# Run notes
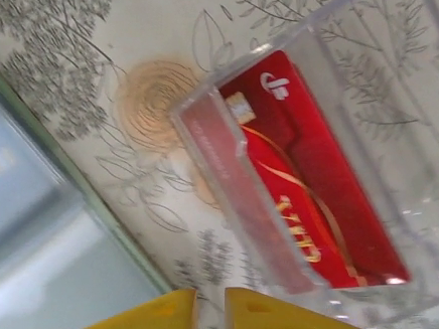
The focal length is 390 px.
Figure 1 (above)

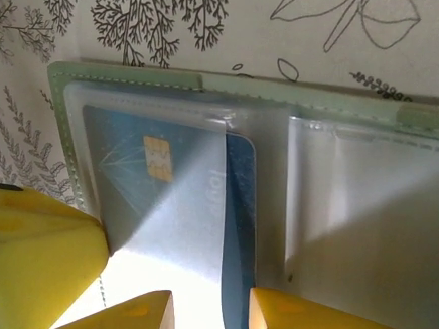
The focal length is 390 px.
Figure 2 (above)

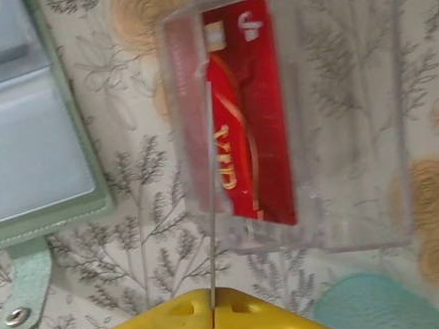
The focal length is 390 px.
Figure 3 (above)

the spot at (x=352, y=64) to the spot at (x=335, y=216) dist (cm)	8.0
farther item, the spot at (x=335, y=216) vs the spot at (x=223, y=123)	spot at (x=335, y=216)
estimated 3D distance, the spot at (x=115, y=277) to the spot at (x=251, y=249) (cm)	7.5
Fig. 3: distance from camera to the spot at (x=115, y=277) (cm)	21.1
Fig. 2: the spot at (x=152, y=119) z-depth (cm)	9.1
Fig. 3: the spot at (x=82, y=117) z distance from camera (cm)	19.0
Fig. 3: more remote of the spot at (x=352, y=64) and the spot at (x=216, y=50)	spot at (x=352, y=64)
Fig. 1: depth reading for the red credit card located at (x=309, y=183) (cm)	14.0
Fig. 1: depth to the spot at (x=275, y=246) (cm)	16.1
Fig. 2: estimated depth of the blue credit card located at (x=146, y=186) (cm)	10.0
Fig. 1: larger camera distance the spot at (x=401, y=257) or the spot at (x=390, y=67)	spot at (x=390, y=67)
